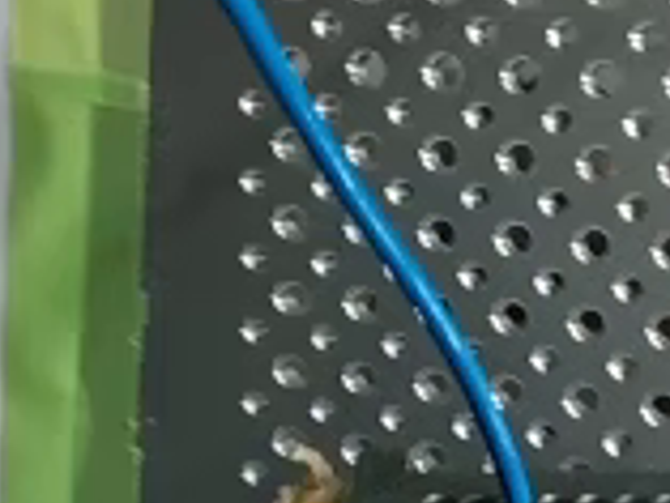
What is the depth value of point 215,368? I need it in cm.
around 35.6 cm

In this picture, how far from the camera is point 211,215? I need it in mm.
around 350 mm

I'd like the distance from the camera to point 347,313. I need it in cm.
around 34.0 cm

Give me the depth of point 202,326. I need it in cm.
around 35.6 cm

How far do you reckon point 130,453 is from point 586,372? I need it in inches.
around 5.3 in

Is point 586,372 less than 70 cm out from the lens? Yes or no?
yes

